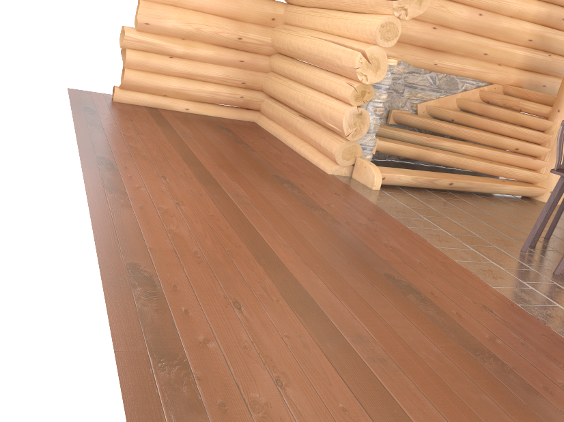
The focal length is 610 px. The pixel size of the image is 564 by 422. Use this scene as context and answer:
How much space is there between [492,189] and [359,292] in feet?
15.5

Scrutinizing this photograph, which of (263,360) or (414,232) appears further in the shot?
(414,232)

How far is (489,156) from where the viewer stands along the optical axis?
8.61 metres

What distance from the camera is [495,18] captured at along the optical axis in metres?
9.04

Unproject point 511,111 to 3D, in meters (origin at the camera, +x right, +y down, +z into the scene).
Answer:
(3.36, -1.46, 8.89)

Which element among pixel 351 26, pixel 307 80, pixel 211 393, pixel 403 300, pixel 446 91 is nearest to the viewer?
pixel 211 393

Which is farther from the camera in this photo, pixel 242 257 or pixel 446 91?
pixel 446 91

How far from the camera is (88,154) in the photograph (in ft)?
20.5

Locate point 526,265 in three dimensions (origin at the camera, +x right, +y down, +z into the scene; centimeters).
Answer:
(228, 51, 561)

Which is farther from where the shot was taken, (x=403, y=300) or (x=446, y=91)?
(x=446, y=91)

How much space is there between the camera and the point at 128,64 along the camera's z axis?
30.6 ft

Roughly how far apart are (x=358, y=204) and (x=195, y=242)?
2.50 meters

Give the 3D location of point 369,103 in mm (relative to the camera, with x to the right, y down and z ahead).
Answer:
(1088, -1327, 7534)

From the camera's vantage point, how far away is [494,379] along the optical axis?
3.41 metres

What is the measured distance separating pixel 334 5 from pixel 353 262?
4701mm

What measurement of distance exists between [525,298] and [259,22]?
6674 millimetres

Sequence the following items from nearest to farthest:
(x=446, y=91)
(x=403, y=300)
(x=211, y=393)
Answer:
1. (x=211, y=393)
2. (x=403, y=300)
3. (x=446, y=91)

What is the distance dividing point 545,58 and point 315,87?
3.93 m

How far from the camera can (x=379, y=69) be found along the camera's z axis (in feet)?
23.9

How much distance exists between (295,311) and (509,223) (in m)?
4.22

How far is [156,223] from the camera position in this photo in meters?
4.71

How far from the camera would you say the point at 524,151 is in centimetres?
872

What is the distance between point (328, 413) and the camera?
2792 mm
